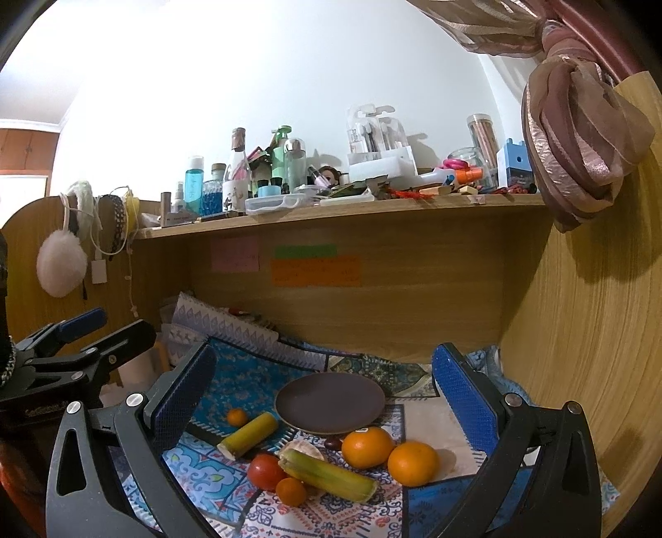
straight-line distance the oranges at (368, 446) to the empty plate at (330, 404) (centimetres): 17.8
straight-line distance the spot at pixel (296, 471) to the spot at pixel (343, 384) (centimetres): 26.8
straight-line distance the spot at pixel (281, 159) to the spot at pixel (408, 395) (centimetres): 52.2
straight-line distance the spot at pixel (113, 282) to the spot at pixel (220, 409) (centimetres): 33.6
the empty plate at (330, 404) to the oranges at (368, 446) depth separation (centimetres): 17.1
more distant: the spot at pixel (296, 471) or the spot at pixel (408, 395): spot at pixel (408, 395)
